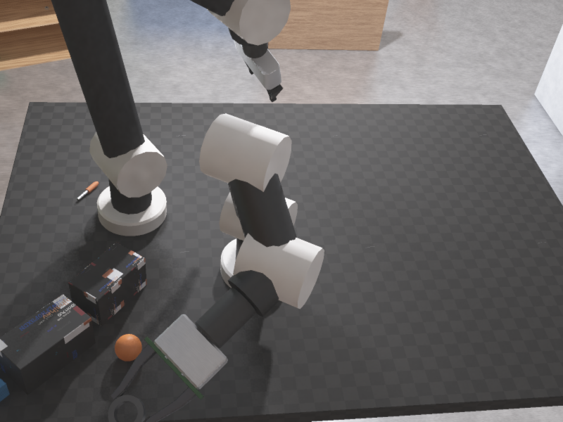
**How far does the ball seen at (x=128, y=347) lie from the point of view of this shot?**
42.4 inches

**How far apart are the point at (x=98, y=50) and the box seen at (x=108, y=283) in real space, point to point?**
14.8 inches

**What's the camera depth reading for the box seen at (x=108, y=283)?**
44.4 inches

**Find the real distance, not the image one, between the point at (x=260, y=28) and the ball seen at (x=128, y=347).**
21.7 inches

